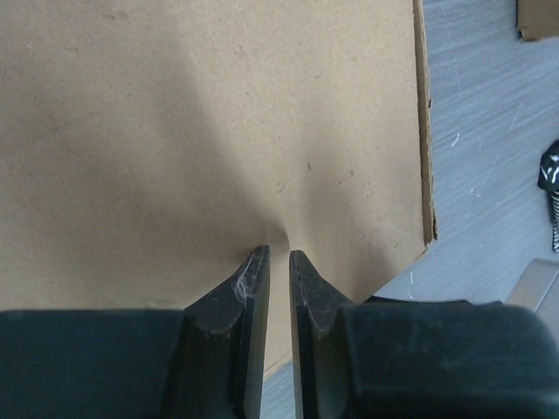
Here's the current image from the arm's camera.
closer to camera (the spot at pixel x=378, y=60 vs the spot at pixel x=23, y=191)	the spot at pixel x=23, y=191
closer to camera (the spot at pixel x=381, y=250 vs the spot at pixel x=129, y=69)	the spot at pixel x=129, y=69
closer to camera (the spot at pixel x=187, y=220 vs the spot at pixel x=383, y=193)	the spot at pixel x=187, y=220
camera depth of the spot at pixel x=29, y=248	103 millimetres
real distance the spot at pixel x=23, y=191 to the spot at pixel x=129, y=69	48 millimetres
